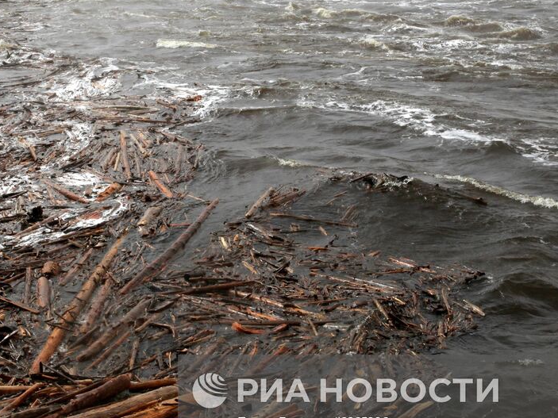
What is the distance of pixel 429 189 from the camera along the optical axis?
9.89m

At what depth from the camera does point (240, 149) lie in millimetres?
11626

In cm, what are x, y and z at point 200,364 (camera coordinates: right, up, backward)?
(-70, -135, -592)

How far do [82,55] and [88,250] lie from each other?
12132mm

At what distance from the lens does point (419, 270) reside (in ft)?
25.6

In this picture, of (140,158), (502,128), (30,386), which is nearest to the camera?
(30,386)

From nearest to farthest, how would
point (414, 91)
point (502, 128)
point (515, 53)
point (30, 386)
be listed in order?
point (30, 386)
point (502, 128)
point (414, 91)
point (515, 53)

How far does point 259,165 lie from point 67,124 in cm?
408

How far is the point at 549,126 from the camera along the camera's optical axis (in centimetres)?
1335

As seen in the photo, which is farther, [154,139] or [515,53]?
[515,53]

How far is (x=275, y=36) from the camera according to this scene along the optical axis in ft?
71.9

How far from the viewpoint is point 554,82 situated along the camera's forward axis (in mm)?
16727

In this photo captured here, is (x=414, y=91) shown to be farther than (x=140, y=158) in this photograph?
Yes

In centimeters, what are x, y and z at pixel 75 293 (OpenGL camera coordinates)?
(-216, -90, -697)

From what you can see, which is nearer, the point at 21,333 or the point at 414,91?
the point at 21,333

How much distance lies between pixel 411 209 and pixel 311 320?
3252 mm

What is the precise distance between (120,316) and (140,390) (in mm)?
1324

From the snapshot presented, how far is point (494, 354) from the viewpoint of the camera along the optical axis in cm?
651

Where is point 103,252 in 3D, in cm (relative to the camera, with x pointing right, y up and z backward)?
(-208, -52, -779)

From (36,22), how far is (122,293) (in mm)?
19408

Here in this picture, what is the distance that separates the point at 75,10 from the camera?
26252 mm

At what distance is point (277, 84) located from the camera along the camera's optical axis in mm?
16002

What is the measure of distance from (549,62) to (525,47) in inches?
74.5
